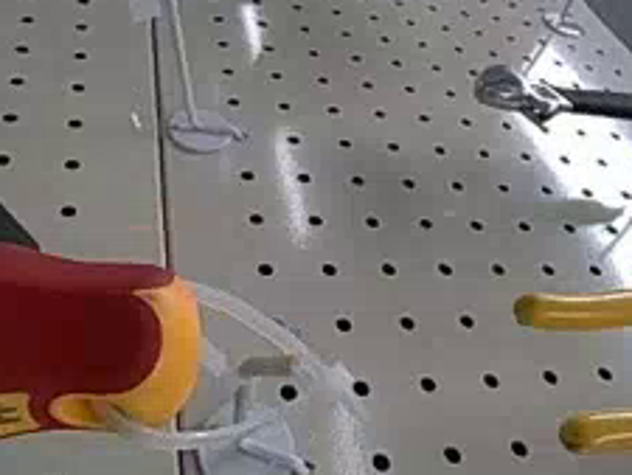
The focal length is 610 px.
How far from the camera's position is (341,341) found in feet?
0.81

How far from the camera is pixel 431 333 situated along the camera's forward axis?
0.862 feet

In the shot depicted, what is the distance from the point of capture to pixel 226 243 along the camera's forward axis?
0.27 m

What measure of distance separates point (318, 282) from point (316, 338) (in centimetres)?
2.9

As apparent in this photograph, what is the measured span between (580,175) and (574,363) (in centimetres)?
14.6

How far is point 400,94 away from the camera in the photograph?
0.39 meters

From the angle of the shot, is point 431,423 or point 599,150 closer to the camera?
point 431,423

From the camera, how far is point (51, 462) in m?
0.19

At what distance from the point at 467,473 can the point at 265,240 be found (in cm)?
12.6

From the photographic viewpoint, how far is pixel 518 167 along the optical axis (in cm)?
36.5

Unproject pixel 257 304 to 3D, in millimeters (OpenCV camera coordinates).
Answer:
(-24, 28, 249)

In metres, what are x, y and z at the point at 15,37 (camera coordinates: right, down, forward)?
(-0.162, -0.108, 0.322)

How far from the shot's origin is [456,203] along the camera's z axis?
0.33 meters

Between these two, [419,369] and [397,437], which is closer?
[397,437]

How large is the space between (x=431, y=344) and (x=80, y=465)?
14.5 centimetres

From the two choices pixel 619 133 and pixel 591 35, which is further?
pixel 591 35

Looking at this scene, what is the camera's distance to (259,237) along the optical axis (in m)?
0.27

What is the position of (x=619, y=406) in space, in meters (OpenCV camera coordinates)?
(0.129, 0.072, 0.264)

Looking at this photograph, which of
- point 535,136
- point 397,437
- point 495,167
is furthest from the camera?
point 535,136

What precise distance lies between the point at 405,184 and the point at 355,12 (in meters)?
0.18

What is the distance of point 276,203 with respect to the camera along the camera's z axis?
29.1cm

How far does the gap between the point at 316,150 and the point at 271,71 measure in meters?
0.07

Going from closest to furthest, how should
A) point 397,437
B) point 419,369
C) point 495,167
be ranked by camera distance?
point 397,437, point 419,369, point 495,167
